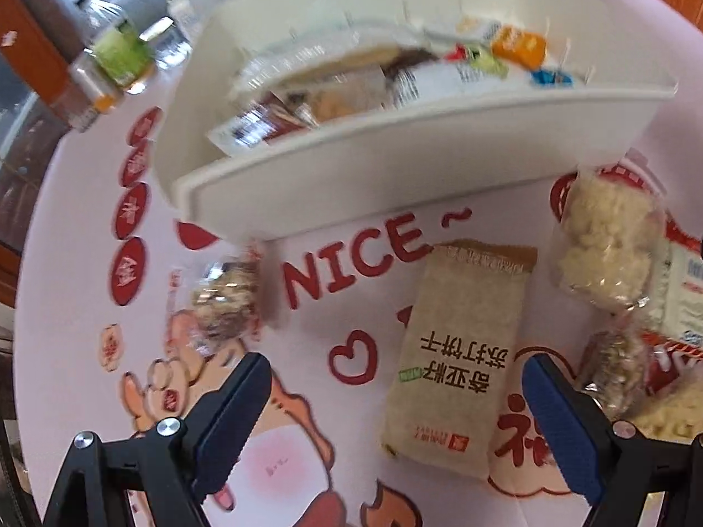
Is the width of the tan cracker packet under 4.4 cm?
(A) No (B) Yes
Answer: (A)
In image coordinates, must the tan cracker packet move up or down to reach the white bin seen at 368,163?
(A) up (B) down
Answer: (A)
